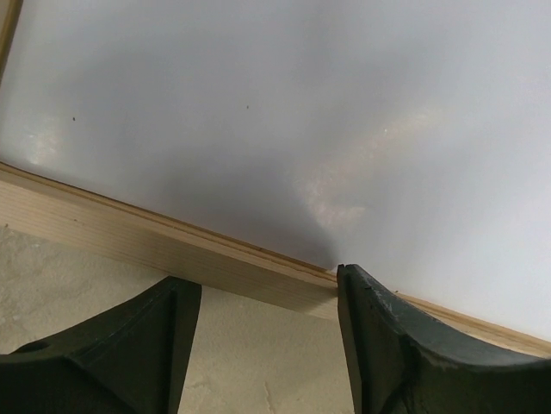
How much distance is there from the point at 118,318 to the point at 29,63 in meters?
0.080

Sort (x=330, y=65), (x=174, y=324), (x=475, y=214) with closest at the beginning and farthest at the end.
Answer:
(x=174, y=324), (x=330, y=65), (x=475, y=214)

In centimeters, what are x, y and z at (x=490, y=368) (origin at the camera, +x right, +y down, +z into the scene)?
(2.5, 1.8, 4.1)

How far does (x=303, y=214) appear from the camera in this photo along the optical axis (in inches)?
5.90

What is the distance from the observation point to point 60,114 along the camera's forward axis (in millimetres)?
118

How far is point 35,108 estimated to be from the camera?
0.116 meters

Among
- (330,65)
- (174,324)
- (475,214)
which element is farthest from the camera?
(475,214)

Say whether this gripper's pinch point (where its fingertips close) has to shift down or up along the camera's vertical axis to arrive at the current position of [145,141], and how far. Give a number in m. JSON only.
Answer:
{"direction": "up", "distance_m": 0.048}

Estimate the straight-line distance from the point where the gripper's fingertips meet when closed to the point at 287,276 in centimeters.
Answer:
0.7

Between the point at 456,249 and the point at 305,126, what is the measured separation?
0.099m

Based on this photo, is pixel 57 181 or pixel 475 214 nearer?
pixel 57 181

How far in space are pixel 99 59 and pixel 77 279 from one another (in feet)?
0.261

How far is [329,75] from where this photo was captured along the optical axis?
0.430ft

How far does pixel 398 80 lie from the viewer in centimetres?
13.8

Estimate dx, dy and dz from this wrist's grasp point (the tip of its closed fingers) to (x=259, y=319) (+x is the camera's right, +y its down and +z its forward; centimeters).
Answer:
(-0.5, 2.5, 2.0)

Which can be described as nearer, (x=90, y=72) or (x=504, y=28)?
(x=90, y=72)

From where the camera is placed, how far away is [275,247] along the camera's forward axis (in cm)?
15.3

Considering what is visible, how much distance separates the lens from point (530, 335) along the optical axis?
0.677 feet

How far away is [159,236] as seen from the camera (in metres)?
0.134

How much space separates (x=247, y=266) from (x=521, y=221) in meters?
0.137

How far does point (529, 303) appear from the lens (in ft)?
0.647

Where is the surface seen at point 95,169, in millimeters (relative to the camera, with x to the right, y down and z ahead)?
(-61, -13, 127)

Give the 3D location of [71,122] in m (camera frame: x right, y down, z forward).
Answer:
(-0.065, -0.027, 0.119)

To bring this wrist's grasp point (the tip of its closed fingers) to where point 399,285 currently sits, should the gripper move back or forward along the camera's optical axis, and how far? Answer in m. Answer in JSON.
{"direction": "forward", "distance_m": 0.027}

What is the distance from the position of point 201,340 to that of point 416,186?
116 millimetres

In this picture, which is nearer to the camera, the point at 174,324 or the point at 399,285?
the point at 174,324

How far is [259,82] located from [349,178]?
0.052m
